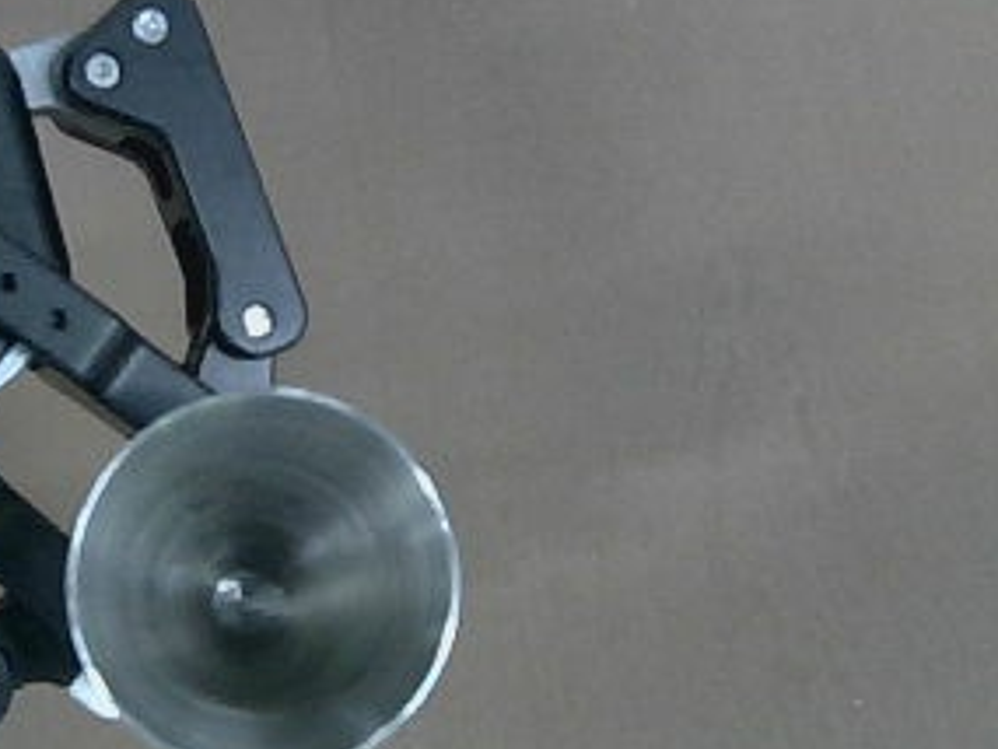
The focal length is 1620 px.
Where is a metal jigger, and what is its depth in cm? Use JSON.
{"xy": [264, 568], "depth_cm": 22.8}
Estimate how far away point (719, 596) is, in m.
0.393
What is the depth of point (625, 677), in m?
0.390
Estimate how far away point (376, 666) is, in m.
0.206
